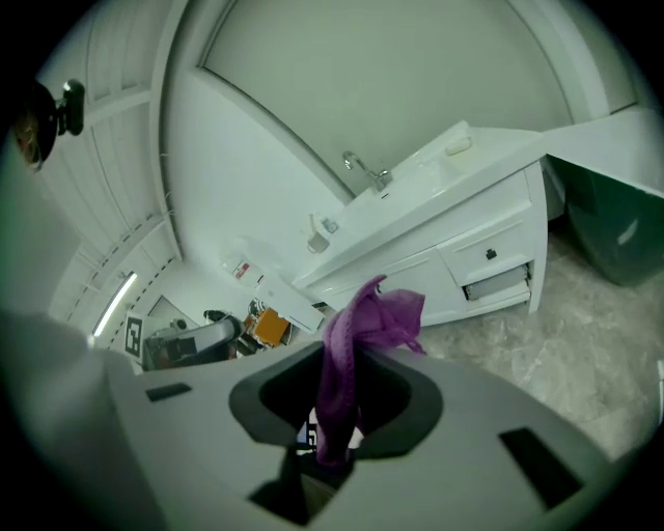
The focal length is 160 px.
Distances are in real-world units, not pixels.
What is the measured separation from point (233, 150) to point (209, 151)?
316mm

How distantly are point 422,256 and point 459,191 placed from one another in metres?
0.220

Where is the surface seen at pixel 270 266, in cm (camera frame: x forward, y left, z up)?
(170.8, 76.2, -2.6)

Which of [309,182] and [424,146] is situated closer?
[424,146]

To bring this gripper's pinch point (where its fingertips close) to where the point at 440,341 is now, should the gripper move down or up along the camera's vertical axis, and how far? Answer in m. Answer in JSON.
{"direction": "down", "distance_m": 0.396}

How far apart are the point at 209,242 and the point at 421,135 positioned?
257.5cm

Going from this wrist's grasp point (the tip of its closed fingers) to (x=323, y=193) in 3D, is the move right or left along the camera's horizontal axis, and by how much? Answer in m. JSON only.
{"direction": "left", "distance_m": 0.080}

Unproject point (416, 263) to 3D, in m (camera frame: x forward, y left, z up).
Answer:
(0.479, -0.258, -0.001)

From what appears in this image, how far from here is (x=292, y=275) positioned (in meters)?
1.697

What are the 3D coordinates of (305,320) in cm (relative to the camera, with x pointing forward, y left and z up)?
(172.3, 36.2, -65.9)

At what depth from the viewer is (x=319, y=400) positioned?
0.089 m

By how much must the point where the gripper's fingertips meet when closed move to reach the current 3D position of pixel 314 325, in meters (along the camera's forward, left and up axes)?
(1.665, 0.255, -0.674)

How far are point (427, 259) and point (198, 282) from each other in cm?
418.9

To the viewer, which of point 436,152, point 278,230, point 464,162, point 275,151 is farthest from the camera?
point 278,230

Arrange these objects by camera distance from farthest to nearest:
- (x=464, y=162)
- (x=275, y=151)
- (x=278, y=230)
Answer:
(x=278, y=230), (x=275, y=151), (x=464, y=162)

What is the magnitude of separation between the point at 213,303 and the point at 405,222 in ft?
13.254

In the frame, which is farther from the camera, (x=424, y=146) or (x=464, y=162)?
(x=424, y=146)

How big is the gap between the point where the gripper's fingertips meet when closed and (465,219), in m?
0.427

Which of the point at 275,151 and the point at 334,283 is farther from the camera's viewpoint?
the point at 275,151

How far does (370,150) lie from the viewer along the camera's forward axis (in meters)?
0.787

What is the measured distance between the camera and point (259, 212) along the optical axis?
46.69 inches

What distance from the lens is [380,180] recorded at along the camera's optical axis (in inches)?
28.66

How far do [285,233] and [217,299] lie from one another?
10.101 feet

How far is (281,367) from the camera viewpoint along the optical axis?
69 millimetres

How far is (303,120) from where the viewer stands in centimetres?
75.8

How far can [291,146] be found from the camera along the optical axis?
31.93 inches

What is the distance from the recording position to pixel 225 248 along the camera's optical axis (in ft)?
4.704
